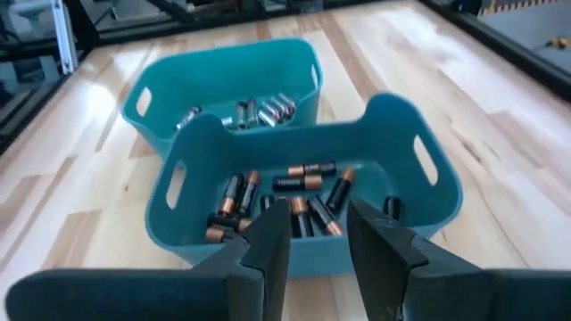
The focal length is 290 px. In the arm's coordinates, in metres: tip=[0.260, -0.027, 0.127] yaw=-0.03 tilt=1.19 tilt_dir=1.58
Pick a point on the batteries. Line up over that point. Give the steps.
Batteries: at (299, 182)
Spot straight below the gripper: below the image
Offset right in the image ≈ -0.012 m
Offset up in the image ≈ 0.128 m
Image right, in the arm's axes = (cos(yaw), sin(yaw)) = (cos(-0.03), sin(-0.03)) = (1.000, -0.030)
Image up, in the arm's axes = (-sin(yaw), cos(yaw)) = (0.030, 1.000)
Move = offset right * image right + offset up * image up = -0.012 * (1.000, -0.030) + 0.128 * (0.030, 1.000) = (-0.008, 0.128) m
New position = tip + move = (0.260, -0.027) + (-0.008, 0.128) = (0.252, 0.101) m
Distance to move = sqrt((-0.008)^2 + 0.128^2) = 0.128 m
Lined up before the move (within 0.02 m)? 0.128 >= 0.02, so no
